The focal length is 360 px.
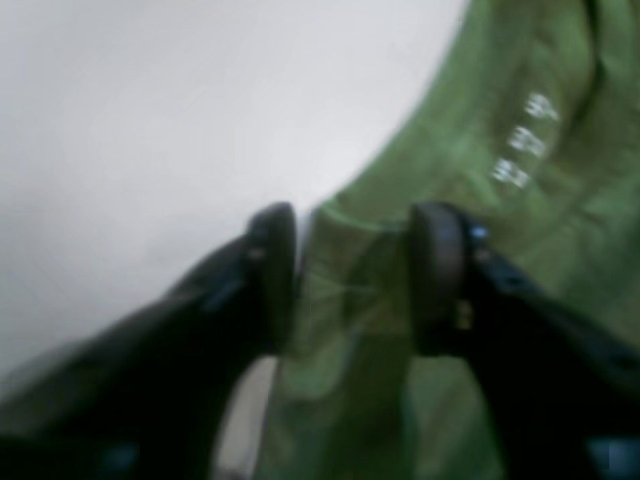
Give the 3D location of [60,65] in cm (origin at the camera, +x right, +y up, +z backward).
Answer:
(-7.8, 5.3, -11.8)

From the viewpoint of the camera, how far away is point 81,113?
119 mm

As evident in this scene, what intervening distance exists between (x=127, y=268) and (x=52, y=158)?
0.04 meters

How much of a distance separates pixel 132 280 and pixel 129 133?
0.05m

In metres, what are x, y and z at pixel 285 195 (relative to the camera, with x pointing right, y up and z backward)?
(-0.012, 0.015, -0.128)

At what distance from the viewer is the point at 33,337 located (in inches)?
4.60

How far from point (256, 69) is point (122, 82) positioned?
0.04 metres

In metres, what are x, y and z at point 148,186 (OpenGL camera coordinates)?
(-0.054, 0.017, -0.123)

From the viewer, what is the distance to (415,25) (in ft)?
0.45

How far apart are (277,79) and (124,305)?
0.09 metres

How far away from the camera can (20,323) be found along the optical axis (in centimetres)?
11.6

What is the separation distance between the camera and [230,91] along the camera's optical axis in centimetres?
12.7

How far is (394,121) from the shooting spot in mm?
129

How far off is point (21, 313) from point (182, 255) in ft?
0.16

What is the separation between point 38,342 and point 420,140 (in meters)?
0.14

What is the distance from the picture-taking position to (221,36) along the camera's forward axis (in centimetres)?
12.6

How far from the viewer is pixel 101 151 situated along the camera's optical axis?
12.1 cm

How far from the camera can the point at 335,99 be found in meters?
0.13
